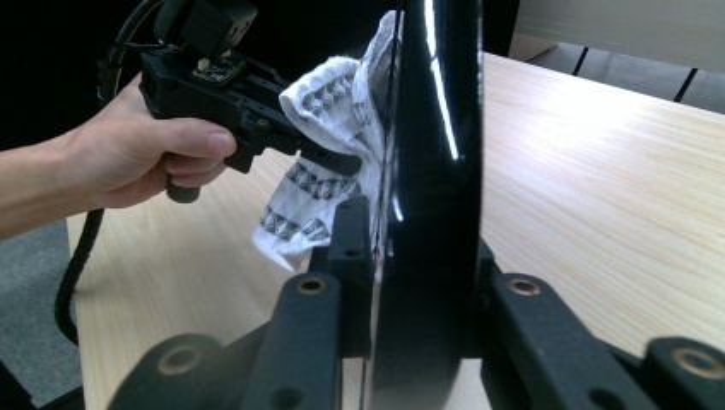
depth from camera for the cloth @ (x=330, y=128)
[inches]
~8.1 inches
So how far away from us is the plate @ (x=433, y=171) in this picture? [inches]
~2.5 inches
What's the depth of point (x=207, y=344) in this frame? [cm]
~6.2 centimetres
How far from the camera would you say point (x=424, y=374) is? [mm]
~72 millimetres
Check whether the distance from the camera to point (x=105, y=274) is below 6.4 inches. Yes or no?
no
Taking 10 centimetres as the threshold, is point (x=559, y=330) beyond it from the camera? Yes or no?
no
